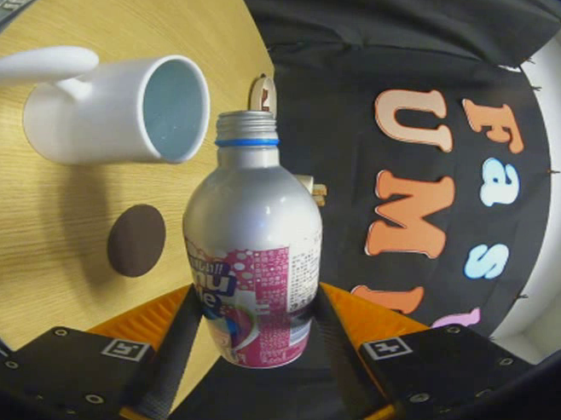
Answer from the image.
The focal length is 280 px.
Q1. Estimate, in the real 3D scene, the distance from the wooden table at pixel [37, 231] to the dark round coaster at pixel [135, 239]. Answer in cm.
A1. 13.0

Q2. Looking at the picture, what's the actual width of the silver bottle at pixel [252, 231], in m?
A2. 0.062

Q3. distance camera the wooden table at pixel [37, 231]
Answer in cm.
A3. 14.3

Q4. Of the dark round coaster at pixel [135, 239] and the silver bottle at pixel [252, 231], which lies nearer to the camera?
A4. silver bottle

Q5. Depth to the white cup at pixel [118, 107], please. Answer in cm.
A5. 12.3

